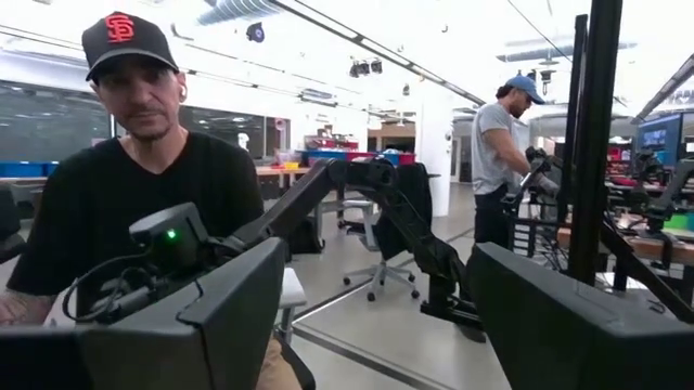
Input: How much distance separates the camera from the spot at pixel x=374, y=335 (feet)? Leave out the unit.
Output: 7.4
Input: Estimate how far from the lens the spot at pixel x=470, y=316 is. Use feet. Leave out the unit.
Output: 2.3
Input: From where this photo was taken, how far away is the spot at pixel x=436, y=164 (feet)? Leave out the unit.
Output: 17.7
